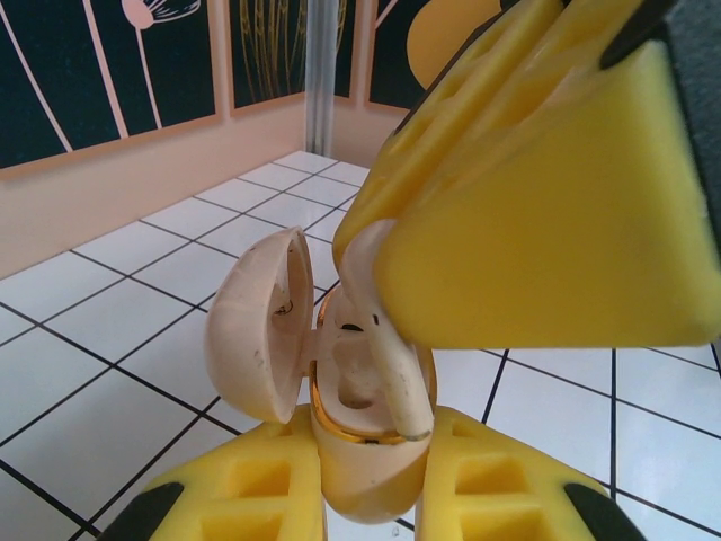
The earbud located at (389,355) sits 65 mm from the camera.
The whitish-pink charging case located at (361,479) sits 72 mm from the camera.
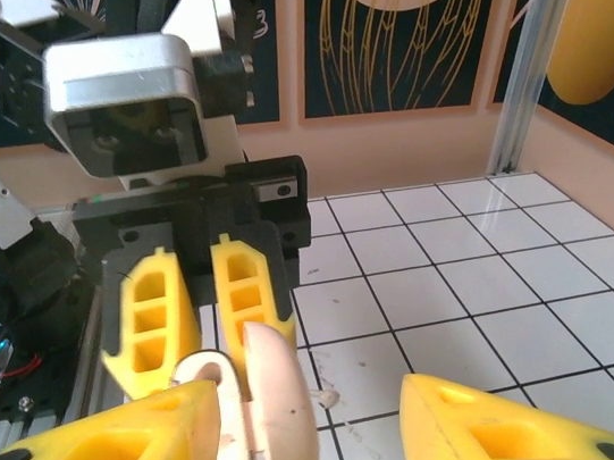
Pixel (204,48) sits 140 mm from the camera.
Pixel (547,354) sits 493 mm from the camera.
